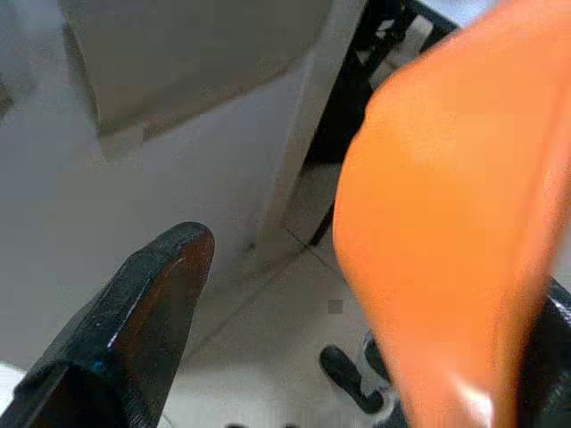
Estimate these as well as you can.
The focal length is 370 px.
(1) In three-dimensional space, how far apart are pixel [95, 75] and pixel [309, 306]?
Solution: In the real scene, pixel [95, 75] and pixel [309, 306] are separated by 76.5 centimeters, point to point.
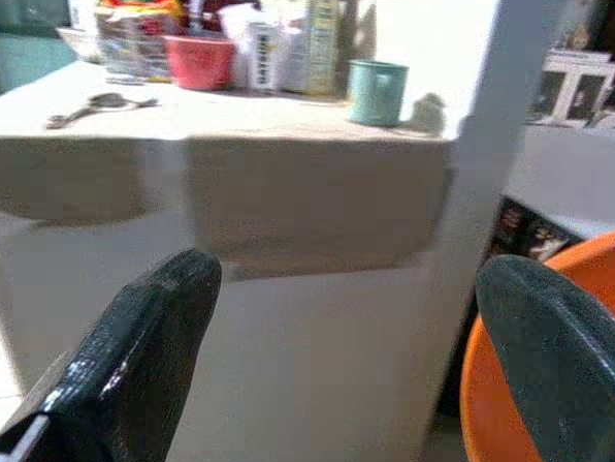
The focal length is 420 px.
(2) In three-dimensional space, how far apart are pixel [128, 119] and pixel [26, 125]?
Solution: In the real scene, pixel [128, 119] and pixel [26, 125] are separated by 10.0 centimeters, point to point.
